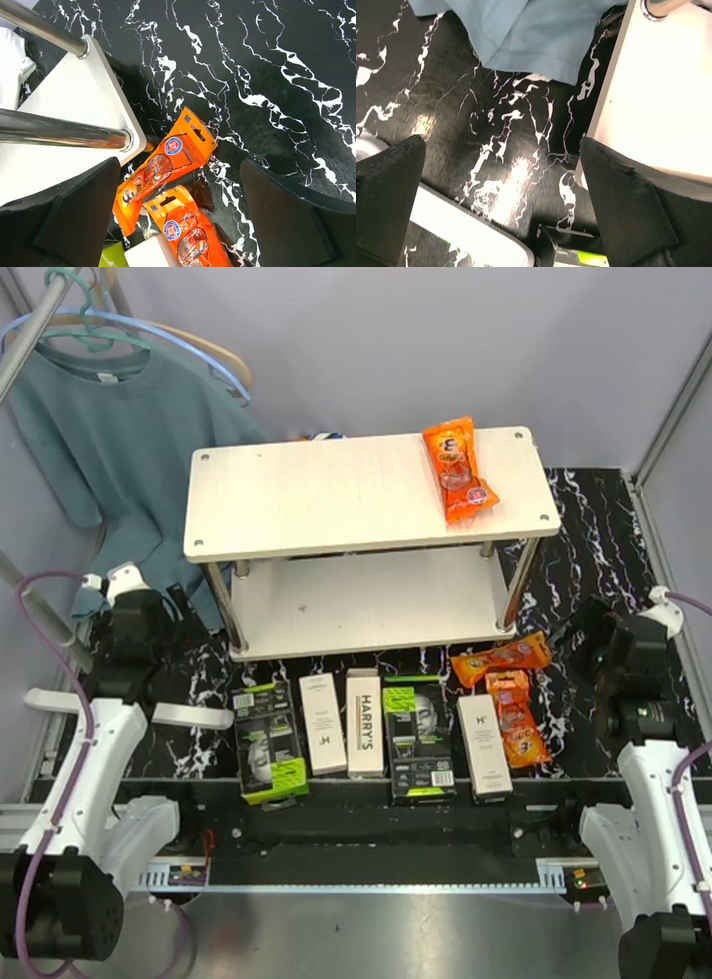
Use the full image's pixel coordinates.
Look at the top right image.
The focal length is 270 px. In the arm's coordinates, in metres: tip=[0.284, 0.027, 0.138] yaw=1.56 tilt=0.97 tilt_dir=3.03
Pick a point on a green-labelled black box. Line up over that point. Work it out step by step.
Green-labelled black box: pixel (577, 255)
Where the gripper would land: (486, 137)
Error right in the image ~ 0.077 m
Error up in the image ~ -0.100 m
Image right, in the arm's axes = (cos(yaw), sin(yaw)) = (cos(1.56), sin(1.56)) = (0.011, 1.000)
Image up, in the arm's axes = (-sin(yaw), cos(yaw)) = (-1.000, 0.011)
Move = error right * image right + error up * image up = 0.077 * (0.011, 1.000) + (-0.100) * (-1.000, 0.011) = (0.101, 0.076) m
New position = tip + move = (0.284, 0.027) + (0.101, 0.076) = (0.385, 0.103) m
Length of the move = sqrt(0.101**2 + 0.076**2) = 0.126 m
Lined up before the move (within 0.02 m)? 0.126 >= 0.02, so no
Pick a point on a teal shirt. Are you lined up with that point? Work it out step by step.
Teal shirt: pixel (547, 2)
Where the gripper would land: (486, 137)
Error right in the image ~ 0.057 m
Error up in the image ~ 0.136 m
Image right, in the arm's axes = (cos(yaw), sin(yaw)) = (cos(1.56), sin(1.56)) = (0.011, 1.000)
Image up, in the arm's axes = (-sin(yaw), cos(yaw)) = (-1.000, 0.011)
Move = error right * image right + error up * image up = 0.057 * (0.011, 1.000) + 0.136 * (-1.000, 0.011) = (-0.135, 0.058) m
New position = tip + move = (0.284, 0.027) + (-0.135, 0.058) = (0.149, 0.085) m
Length of the move = sqrt((-0.135)**2 + 0.058**2) = 0.147 m
Lined up (within 0.02 m)? 0.147 >= 0.02, so no
